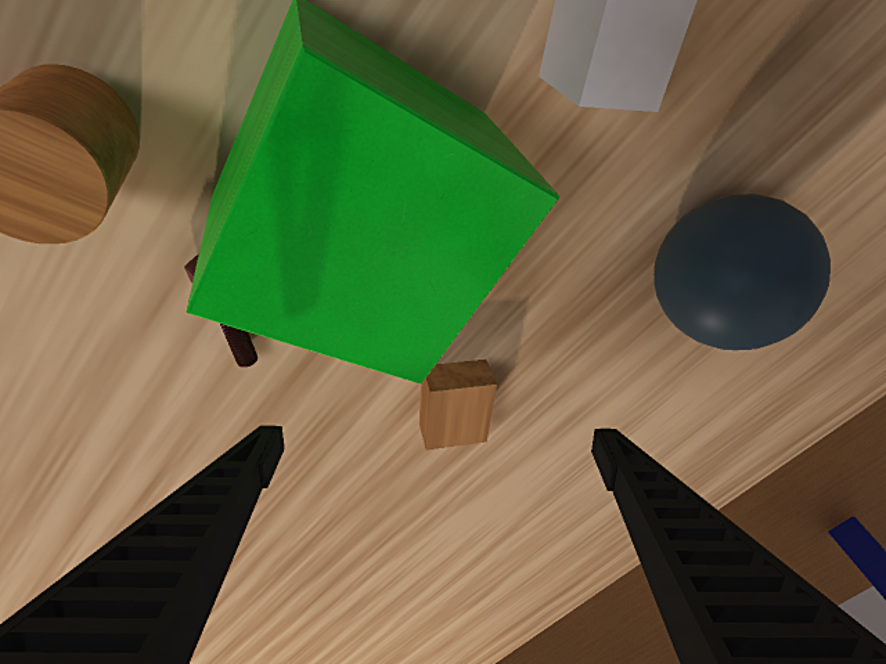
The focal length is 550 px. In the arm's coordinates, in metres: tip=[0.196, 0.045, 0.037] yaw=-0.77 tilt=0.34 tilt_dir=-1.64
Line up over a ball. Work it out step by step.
Ball: at (742, 271)
Going straight down, the gripper lands at: (421, 380)
Offset right in the image ≈ 0.109 m
Offset up in the image ≈ 0.011 m
Image right, in the arm's axes = (cos(yaw), sin(yaw)) = (cos(-0.77), sin(-0.77)) = (0.718, -0.696)
Image up, in the arm's axes = (-sin(yaw), cos(yaw)) = (0.696, 0.718)
Move = offset right × image right + offset up × image up = 0.109 × (0.718, -0.696) + 0.011 × (0.696, 0.718) = (0.086, -0.068) m
New position = tip + move = (0.196, 0.045) + (0.086, -0.068) = (0.282, -0.023) m
Distance to move = √(0.086² + (-0.068)²) = 0.110 m
Lined up already (within 0.02 m)? 0.110 ≥ 0.02, so no
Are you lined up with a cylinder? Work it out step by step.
Cylinder: at (61, 152)
Going straight down, the gripper lands at: (421, 380)
Offset right in the image ≈ -0.075 m
Offset up in the image ≈ 0.061 m
Image right, in the arm's axes = (cos(yaw), sin(yaw)) = (cos(-0.77), sin(-0.77)) = (0.718, -0.696)
Image up, in the arm's axes = (-sin(yaw), cos(yaw)) = (0.696, 0.718)
Move = offset right × image right + offset up × image up = -0.075 × (0.718, -0.696) + 0.061 × (0.696, 0.718) = (-0.011, 0.096) m
New position = tip + move = (0.196, 0.045) + (-0.011, 0.096) = (0.185, 0.141) m
Distance to move = √((-0.011)² + 0.096²) = 0.097 m
Lined up (within 0.02 m)? 0.097 ≥ 0.02, so no
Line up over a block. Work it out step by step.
Block: at (457, 404)
Going straight down, the gripper lands at: (421, 380)
Offset right in the image ≈ 0.024 m
Offset up in the image ≈ -0.063 m
Image right, in the arm's axes = (cos(yaw), sin(yaw)) = (cos(-0.77), sin(-0.77)) = (0.718, -0.696)
Image up, in the arm's axes = (-sin(yaw), cos(yaw)) = (0.696, 0.718)
Move = offset right × image right + offset up × image up = 0.024 × (0.718, -0.696) + (-0.063) × (0.696, 0.718) = (-0.027, -0.062) m
New position = tip + move = (0.196, 0.045) + (-0.027, -0.062) = (0.169, -0.017) m
Distance to move = √((-0.027)² + (-0.062)²) = 0.068 m
Lined up already (within 0.02 m)? 0.068 ≥ 0.02, so no
